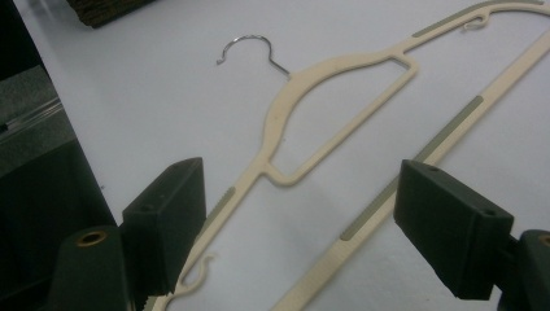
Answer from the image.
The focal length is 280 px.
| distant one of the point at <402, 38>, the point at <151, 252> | the point at <402, 38> |
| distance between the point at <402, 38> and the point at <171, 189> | 25.5 cm |
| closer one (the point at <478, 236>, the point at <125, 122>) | the point at <478, 236> |
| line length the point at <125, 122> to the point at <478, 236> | 25.5 cm |
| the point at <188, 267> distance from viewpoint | 17.4 cm |
